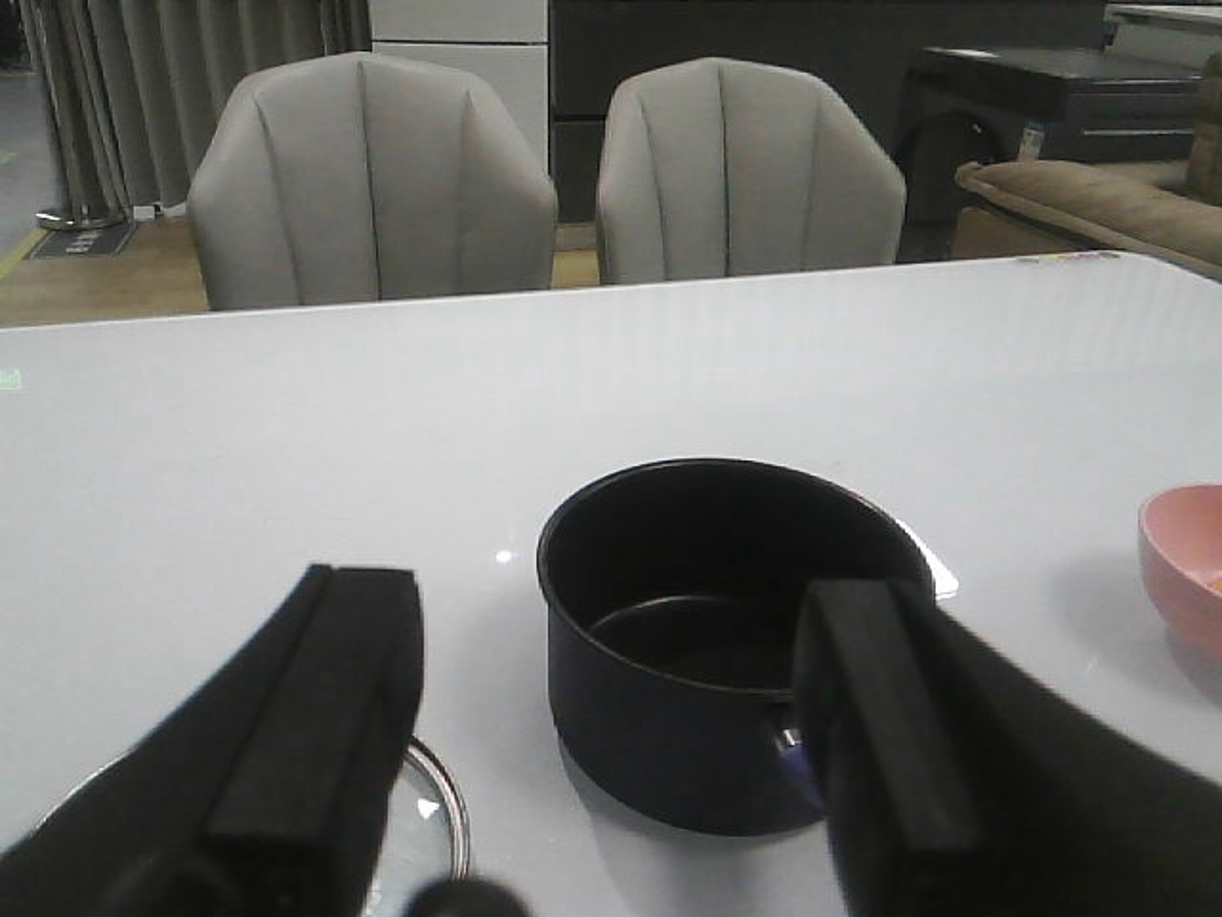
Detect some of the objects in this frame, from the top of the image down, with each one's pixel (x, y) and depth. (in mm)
1. gray upholstered chair: [709, 167], 1420 mm
2. gray upholstered chair: [359, 176], 1323 mm
3. brown cushion: [1112, 211], 1617 mm
4. pink bowl: [1180, 528], 517 mm
5. black pot: [673, 591], 504 mm
6. glass lid: [426, 839], 381 mm

